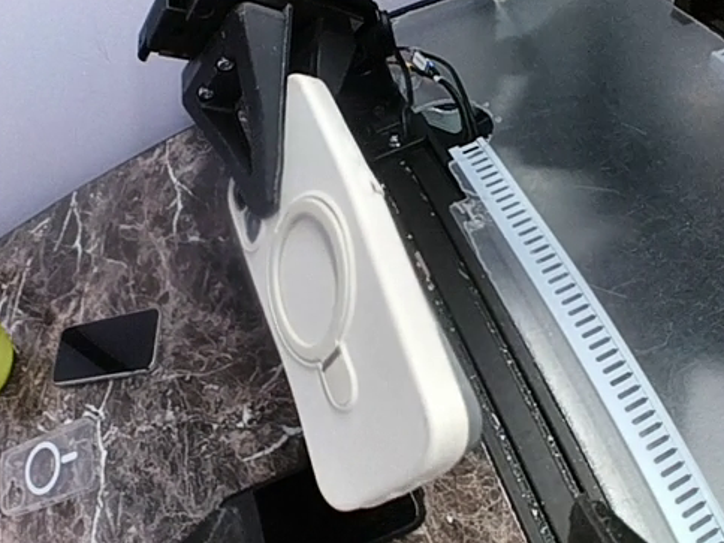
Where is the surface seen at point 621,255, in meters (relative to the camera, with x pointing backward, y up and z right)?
(-0.385, 0.013, 0.213)

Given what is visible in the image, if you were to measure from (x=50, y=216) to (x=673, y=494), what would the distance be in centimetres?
83.0

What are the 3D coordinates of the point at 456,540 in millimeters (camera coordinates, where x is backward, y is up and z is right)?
(-307, -180, 61)

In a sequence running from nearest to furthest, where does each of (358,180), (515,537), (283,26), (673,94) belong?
1. (358,180)
2. (283,26)
3. (515,537)
4. (673,94)

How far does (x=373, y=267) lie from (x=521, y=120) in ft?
1.40

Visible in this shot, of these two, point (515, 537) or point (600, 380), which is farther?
point (600, 380)

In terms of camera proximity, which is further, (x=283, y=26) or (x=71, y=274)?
(x=71, y=274)

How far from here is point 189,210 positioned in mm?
580

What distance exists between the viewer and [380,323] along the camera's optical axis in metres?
0.14

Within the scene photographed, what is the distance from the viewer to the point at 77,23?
58.3 cm

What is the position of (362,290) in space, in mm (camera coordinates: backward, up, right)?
(-145, -5, 0)

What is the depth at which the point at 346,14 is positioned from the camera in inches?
8.16

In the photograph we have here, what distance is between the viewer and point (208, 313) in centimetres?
48.1

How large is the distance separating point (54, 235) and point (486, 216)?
0.59 metres

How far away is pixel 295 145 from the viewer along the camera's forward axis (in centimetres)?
17.8

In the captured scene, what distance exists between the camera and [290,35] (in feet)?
0.60

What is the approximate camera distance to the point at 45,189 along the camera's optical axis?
770 millimetres

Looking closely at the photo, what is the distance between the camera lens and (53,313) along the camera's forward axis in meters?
0.56

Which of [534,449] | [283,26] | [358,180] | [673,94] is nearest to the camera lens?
[358,180]

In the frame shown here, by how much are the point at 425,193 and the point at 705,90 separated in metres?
0.34

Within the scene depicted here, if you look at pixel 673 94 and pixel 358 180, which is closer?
pixel 358 180

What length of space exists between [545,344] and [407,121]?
0.968 ft

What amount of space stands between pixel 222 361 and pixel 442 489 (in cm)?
22.4
